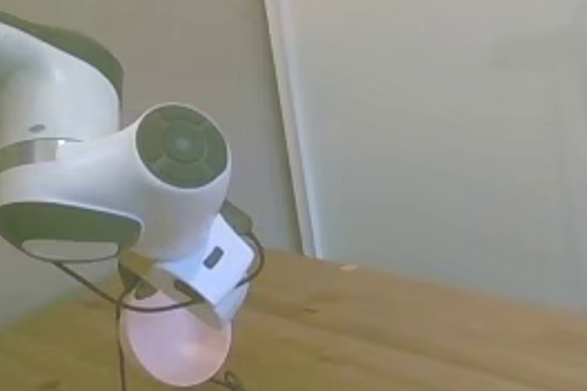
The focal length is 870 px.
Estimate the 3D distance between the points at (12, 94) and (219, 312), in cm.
25.9
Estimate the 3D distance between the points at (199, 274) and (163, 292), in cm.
9.2
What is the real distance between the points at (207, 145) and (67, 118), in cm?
10.8
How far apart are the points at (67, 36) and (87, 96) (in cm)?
5.2
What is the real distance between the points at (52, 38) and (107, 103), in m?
0.064
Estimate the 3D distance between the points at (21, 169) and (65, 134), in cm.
4.1
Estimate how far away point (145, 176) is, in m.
0.620
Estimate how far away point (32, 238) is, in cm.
62.8
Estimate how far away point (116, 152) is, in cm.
62.7
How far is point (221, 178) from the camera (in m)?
0.650
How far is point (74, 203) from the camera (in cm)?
62.8
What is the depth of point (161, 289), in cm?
82.1
